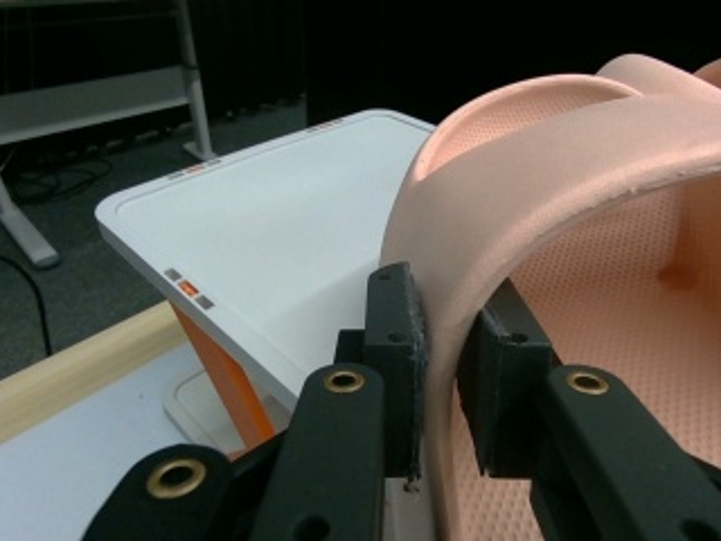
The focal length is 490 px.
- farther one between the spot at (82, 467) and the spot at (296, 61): the spot at (296, 61)
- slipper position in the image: (636, 226)
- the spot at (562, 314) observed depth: 18.0 cm
